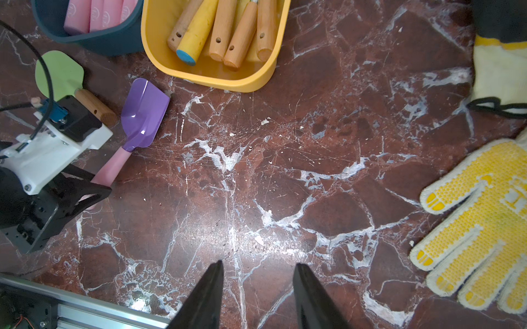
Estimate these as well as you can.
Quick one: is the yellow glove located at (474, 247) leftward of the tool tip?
no
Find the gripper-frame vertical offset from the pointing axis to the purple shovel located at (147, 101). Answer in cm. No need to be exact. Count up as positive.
5
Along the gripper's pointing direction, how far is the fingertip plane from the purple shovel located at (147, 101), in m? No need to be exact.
0.22
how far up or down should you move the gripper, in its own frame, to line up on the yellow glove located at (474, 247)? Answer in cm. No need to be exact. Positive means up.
-9
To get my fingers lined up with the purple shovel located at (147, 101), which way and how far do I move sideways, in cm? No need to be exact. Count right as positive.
-16
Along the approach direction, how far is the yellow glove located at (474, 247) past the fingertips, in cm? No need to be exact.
10
